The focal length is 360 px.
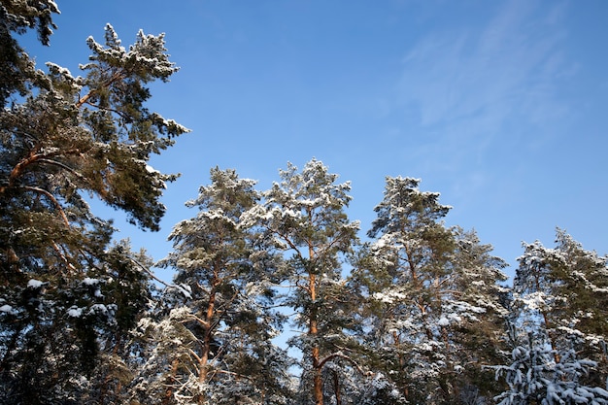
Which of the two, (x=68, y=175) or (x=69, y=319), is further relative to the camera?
(x=68, y=175)

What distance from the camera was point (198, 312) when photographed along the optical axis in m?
17.4

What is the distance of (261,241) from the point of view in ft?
55.3

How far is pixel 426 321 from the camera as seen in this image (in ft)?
53.2

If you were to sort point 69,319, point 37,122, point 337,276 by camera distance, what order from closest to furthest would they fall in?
point 69,319
point 37,122
point 337,276

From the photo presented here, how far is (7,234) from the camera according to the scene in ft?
25.6

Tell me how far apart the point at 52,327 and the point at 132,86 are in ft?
25.8

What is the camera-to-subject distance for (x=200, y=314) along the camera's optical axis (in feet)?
57.2

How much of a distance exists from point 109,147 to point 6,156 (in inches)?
241

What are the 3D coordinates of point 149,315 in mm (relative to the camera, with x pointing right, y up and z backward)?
(-7228, -5257, -16656)

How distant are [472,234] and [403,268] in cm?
1380

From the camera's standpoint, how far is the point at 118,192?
914 centimetres

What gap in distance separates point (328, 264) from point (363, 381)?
5.03 metres

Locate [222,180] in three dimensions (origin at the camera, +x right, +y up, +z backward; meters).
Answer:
(-4.45, 1.23, -19.61)

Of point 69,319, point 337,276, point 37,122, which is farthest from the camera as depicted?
point 337,276

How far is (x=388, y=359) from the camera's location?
44.1 feet

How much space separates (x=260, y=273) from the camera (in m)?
17.0

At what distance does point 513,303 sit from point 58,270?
18904 millimetres

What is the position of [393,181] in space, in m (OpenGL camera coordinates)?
(5.34, 1.27, -21.22)

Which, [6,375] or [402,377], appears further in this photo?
[402,377]

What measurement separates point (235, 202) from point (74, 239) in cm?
1105

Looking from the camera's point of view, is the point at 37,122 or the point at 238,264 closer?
the point at 37,122

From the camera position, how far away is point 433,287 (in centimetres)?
1809
